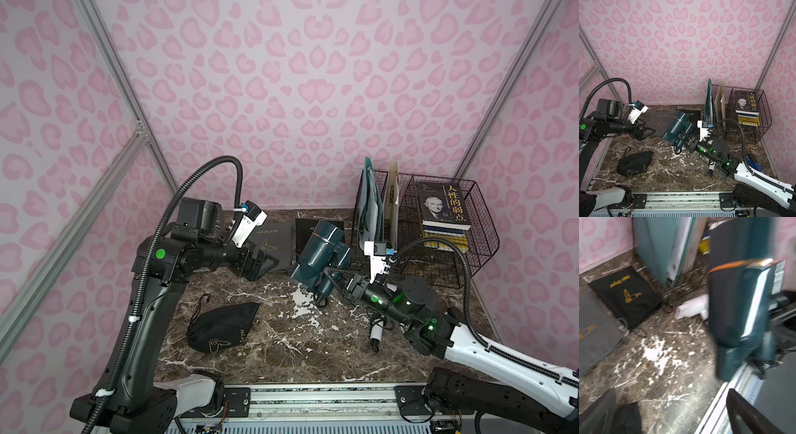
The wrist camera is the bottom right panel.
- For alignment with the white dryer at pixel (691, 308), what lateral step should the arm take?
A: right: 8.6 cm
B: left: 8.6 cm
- A: right: 8.6 cm
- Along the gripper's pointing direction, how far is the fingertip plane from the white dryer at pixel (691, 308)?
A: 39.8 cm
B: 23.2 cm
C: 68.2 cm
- A: 39.8 cm
